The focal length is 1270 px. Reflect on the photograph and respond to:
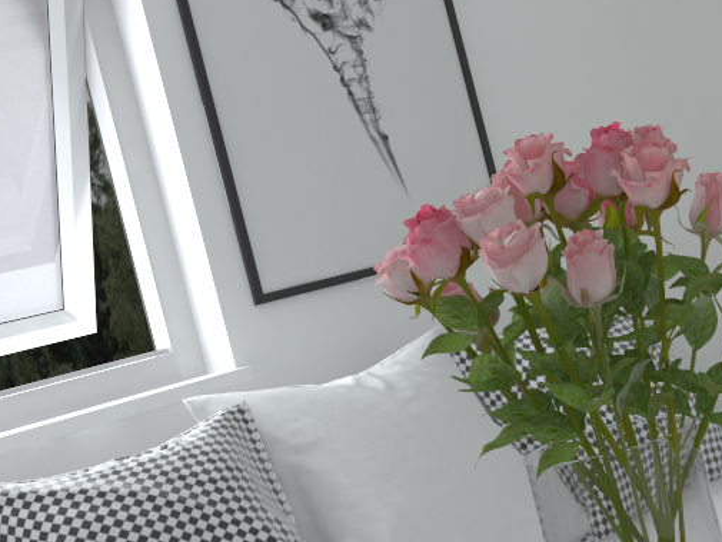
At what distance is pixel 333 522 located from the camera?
85.7 inches

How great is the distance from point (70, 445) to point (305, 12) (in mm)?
1083

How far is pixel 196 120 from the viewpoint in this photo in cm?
271

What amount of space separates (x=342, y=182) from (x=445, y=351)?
177 centimetres

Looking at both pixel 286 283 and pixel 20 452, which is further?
pixel 286 283

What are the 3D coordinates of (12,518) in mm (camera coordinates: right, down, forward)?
(-531, 379, 2012)

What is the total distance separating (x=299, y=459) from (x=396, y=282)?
1.09 meters

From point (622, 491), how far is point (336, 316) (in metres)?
1.75

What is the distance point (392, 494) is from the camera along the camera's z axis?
2.19m

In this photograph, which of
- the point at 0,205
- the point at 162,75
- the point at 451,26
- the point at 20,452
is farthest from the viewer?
the point at 451,26

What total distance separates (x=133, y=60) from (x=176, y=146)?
0.23m

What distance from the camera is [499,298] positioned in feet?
3.82

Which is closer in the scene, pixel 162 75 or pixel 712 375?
pixel 712 375

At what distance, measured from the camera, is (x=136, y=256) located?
2803 millimetres

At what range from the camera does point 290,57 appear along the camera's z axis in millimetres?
2838

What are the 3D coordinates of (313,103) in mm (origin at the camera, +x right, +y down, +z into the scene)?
(-104, -374, 2853)

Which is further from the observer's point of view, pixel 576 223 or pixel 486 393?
pixel 486 393

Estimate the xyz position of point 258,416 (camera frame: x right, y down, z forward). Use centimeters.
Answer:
(-18, 26, 229)

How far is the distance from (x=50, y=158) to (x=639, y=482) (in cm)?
207

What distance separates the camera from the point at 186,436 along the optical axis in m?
2.21

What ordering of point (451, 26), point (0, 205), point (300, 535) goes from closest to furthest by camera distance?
point (300, 535), point (0, 205), point (451, 26)

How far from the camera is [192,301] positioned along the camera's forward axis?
277cm

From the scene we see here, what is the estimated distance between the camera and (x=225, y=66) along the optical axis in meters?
2.75
